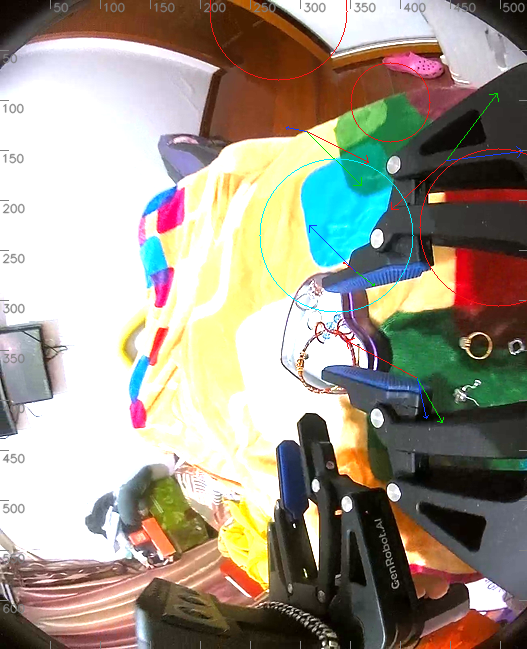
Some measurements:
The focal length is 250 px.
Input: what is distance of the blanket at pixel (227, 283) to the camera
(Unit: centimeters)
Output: It's 32.6 centimetres away.
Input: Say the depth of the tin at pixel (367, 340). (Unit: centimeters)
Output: That's 17.3 centimetres.
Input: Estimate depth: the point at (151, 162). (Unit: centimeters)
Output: Looks like 110.1 centimetres.
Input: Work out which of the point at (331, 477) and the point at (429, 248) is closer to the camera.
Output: the point at (429, 248)
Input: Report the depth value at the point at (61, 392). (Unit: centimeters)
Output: Somewhere near 100.7 centimetres.
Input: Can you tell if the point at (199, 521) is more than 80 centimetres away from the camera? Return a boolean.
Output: true
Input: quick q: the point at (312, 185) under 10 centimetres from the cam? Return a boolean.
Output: false
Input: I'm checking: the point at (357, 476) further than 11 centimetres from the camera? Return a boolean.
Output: true
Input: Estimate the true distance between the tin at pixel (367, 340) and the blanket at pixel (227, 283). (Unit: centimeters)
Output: About 21.0 centimetres, straight-line.
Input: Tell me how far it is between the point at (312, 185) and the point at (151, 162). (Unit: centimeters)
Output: Straight line: 142.5 centimetres.
